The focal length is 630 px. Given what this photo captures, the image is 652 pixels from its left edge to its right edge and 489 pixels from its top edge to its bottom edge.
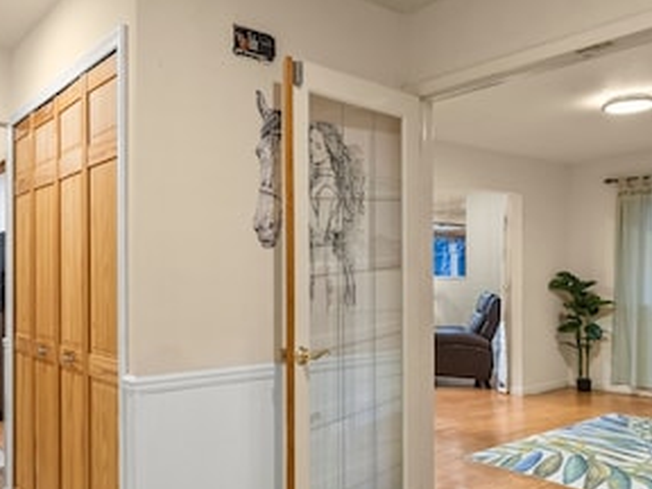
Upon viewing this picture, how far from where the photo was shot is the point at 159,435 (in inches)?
82.6

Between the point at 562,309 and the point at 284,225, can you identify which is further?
the point at 562,309

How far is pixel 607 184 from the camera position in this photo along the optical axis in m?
6.83

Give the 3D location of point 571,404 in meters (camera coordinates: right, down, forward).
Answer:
(2.32, 1.53, 6.05)

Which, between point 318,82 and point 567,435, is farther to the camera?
point 567,435

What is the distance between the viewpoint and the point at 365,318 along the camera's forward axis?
8.81 ft

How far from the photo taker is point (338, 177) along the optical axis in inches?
103

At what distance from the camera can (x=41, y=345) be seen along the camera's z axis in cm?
291

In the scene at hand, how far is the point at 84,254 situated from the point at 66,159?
1.58 ft

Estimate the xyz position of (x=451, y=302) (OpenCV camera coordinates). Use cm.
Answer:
(187, 89, 958)

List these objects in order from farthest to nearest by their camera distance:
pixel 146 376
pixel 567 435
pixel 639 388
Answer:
pixel 639 388
pixel 567 435
pixel 146 376

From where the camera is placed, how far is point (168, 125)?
2185 millimetres

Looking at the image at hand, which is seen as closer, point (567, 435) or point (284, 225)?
point (284, 225)

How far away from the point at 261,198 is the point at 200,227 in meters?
0.29

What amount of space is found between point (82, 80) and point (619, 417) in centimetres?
501

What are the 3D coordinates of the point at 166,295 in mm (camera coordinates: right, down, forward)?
(-560, 181, 2150)

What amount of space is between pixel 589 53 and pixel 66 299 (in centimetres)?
229

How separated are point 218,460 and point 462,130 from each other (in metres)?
3.97

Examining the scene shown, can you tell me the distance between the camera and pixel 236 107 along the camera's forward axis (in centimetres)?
237

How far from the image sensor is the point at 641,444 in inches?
180

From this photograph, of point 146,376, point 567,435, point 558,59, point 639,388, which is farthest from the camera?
point 639,388

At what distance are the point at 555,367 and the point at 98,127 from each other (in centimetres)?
592

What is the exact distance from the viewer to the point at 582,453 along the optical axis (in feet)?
14.2
